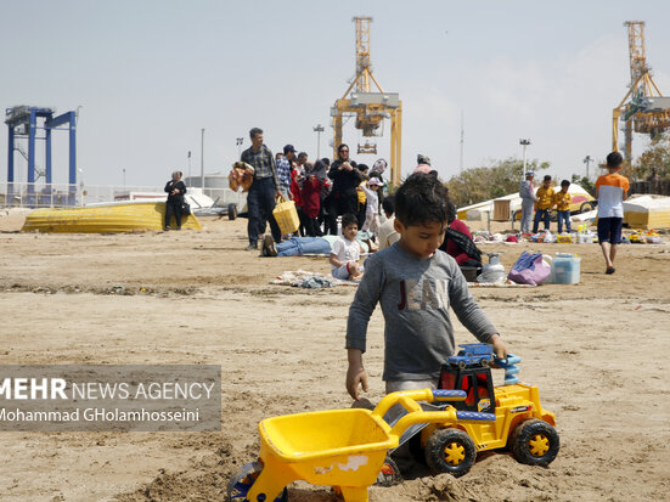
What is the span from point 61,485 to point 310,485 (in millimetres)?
955

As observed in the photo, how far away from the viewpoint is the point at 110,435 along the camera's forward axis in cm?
362

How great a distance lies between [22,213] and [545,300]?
108 feet

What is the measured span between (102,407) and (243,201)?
41.6m

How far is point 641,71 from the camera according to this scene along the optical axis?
256 feet

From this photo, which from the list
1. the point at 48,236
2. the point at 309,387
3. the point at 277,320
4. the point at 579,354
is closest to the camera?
the point at 309,387

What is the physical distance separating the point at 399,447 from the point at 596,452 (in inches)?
35.4

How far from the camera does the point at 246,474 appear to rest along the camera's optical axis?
8.67ft

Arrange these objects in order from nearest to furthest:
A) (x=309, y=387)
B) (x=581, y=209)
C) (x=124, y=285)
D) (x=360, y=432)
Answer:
(x=360, y=432) < (x=309, y=387) < (x=124, y=285) < (x=581, y=209)

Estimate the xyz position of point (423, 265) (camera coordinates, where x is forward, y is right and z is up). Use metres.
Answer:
(3.38, 0.39, -0.06)

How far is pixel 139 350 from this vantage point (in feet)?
17.8

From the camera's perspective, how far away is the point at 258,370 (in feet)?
16.2

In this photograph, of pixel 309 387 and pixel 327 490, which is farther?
pixel 309 387

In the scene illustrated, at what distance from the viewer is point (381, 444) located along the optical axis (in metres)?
2.57

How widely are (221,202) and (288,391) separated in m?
45.2

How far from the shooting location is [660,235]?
71.7ft

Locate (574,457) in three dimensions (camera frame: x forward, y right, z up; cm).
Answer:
(335, 104, -90)

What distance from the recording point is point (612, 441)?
11.6 feet

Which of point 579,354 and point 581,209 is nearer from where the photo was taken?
point 579,354

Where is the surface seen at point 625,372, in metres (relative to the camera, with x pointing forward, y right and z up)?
(4.89, 1.84, -0.77)

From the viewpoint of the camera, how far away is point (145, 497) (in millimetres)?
2816

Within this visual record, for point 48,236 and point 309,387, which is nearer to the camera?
point 309,387

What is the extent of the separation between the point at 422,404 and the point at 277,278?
7097mm
